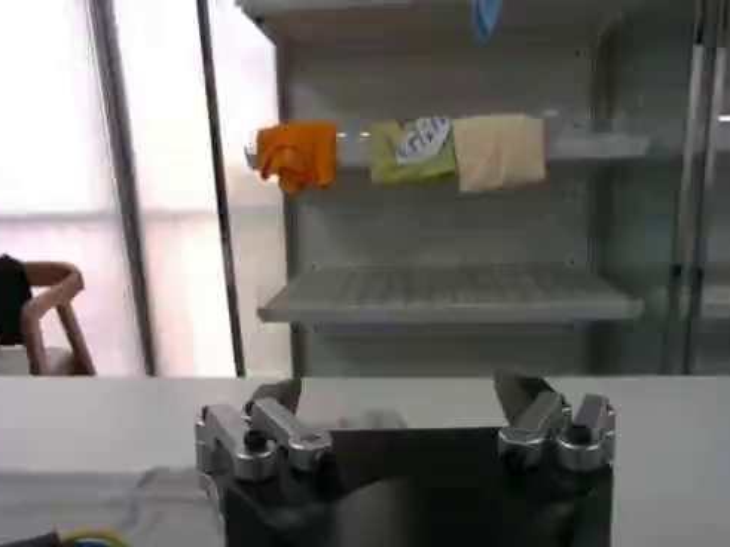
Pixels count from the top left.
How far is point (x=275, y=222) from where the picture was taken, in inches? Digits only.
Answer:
62
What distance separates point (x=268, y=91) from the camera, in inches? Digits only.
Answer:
66
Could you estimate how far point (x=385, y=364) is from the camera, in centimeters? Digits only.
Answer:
156
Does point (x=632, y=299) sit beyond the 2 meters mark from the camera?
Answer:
No
